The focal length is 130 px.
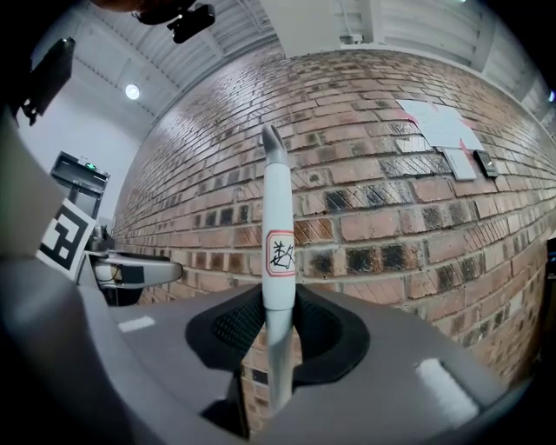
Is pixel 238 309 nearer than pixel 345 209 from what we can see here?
Yes

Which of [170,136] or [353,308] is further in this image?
[170,136]

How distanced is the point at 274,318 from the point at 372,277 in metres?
0.202

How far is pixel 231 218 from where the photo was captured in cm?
33.8

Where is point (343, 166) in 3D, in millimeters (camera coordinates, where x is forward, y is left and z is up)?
(262, -142, 122)

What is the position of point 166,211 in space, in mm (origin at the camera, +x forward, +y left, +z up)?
(511, 537, 45)

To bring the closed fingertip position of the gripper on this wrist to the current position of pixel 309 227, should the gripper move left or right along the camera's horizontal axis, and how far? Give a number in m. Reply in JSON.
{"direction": "right", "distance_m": 0.068}

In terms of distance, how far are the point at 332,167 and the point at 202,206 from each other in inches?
15.77

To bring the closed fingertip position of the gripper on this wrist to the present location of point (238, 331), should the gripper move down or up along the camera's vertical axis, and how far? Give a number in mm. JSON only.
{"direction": "down", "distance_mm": 19}

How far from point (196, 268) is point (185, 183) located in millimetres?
377

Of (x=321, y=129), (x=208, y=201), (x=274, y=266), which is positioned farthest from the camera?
(x=208, y=201)

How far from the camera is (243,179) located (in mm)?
355

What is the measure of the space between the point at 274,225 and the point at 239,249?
24.0 centimetres

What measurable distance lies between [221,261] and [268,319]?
0.884ft

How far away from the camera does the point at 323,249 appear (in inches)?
9.41

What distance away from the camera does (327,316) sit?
63mm

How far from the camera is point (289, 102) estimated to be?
15.13 inches

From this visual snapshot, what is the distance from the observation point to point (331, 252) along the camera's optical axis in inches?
9.15

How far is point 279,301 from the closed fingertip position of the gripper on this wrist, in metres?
0.022

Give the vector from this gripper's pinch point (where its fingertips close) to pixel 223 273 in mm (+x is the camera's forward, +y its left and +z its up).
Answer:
(201, 135, -80)

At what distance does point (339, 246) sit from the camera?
230 mm

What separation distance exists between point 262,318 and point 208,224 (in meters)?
0.344

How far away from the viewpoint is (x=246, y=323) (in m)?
0.076

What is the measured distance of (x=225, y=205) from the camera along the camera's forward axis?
14.22 inches

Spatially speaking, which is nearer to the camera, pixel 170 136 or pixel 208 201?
pixel 208 201

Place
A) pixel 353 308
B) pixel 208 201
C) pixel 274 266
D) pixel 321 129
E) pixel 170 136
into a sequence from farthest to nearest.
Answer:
pixel 170 136 > pixel 208 201 > pixel 321 129 > pixel 274 266 > pixel 353 308

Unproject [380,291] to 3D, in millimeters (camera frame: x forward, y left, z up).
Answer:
(182, -180, -125)
